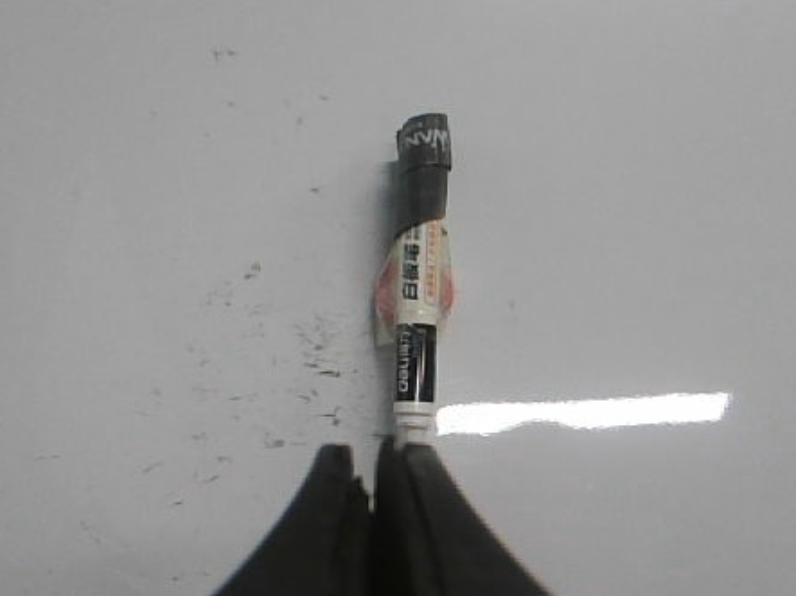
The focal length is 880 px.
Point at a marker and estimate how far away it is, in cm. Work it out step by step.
Location: (412, 291)
Endpoints: (380, 279), (450, 279)
Span in pixels = 450 - 380 = 70 px
Physical span ~ 2.6 cm
Depth = focal length * physical span / span in pixels = 880 * 2.6 / 70 = 32.7 cm
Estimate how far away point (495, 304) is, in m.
0.342
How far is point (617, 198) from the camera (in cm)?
35.0
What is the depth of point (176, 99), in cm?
35.7
